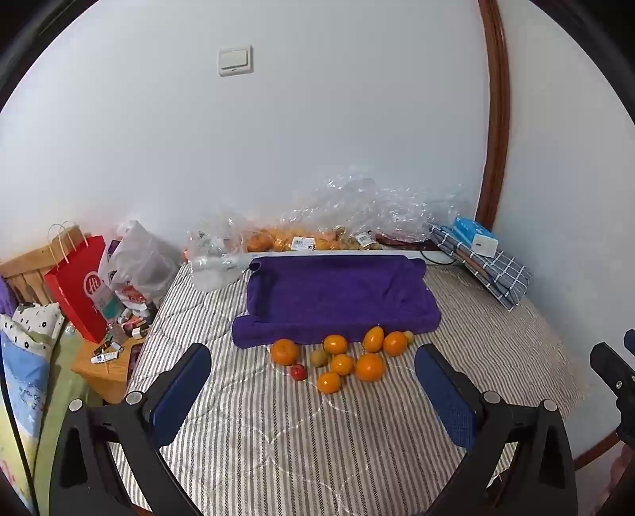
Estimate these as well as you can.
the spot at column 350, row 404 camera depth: 12 inches
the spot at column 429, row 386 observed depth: 4 inches
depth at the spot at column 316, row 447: 10 inches
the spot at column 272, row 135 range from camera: 21 inches
